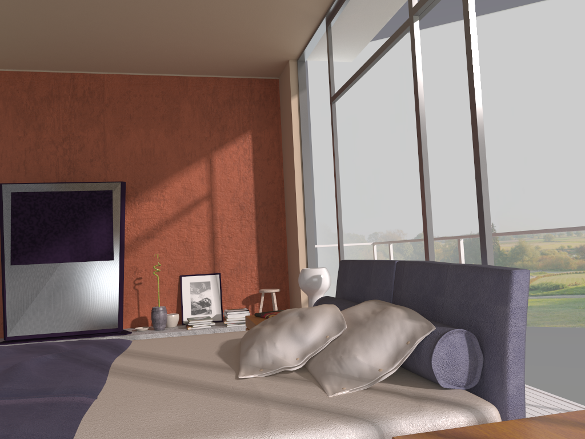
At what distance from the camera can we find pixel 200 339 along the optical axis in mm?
2774

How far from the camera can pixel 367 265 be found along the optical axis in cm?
269

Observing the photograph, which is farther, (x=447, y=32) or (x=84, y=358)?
(x=447, y=32)

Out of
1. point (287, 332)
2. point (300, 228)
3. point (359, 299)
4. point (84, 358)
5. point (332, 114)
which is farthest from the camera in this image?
point (300, 228)

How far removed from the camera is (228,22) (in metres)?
4.66

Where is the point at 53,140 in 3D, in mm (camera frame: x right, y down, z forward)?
(-2630, -864, 5573)

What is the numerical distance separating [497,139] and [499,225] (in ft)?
11.4

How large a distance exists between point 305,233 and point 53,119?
305 centimetres

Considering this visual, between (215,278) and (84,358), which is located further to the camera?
(215,278)

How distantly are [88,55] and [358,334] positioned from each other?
4.65m

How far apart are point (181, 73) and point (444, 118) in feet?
57.6

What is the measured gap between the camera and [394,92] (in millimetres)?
22466

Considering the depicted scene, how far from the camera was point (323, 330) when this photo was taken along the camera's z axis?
1.97 metres

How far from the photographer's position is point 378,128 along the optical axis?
22737 millimetres

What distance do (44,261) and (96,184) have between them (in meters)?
0.92

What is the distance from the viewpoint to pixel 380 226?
73.9ft

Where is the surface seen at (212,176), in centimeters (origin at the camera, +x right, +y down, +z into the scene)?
(-93, -50, 594)

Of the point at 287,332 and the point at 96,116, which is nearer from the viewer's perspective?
the point at 287,332

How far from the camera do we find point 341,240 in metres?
4.58

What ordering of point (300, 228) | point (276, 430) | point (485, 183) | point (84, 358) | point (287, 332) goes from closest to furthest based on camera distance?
point (276, 430)
point (287, 332)
point (84, 358)
point (485, 183)
point (300, 228)

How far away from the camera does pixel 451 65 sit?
21.4 metres

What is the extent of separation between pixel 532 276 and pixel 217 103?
57.4 ft

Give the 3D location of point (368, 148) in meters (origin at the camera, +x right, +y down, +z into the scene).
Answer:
(3.45, -3.21, 22.89)
